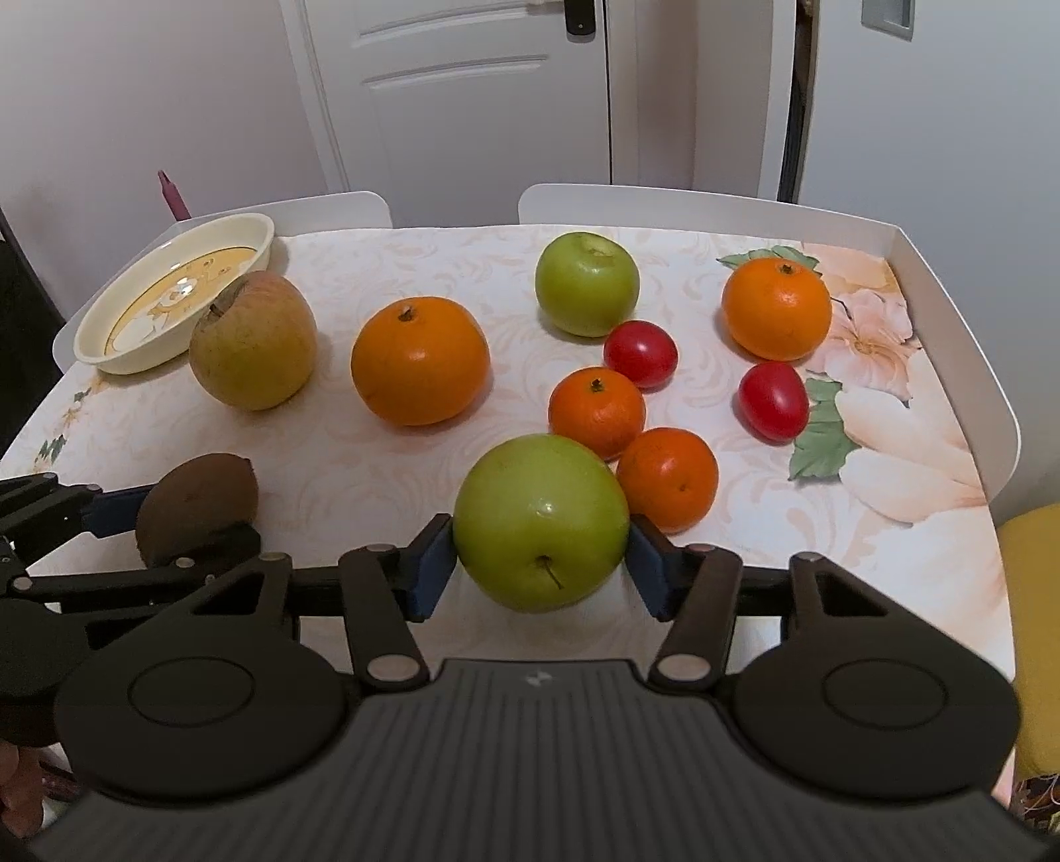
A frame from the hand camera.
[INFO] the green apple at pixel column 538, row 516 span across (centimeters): 4.6
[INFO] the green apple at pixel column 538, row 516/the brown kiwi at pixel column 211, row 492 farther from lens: brown kiwi
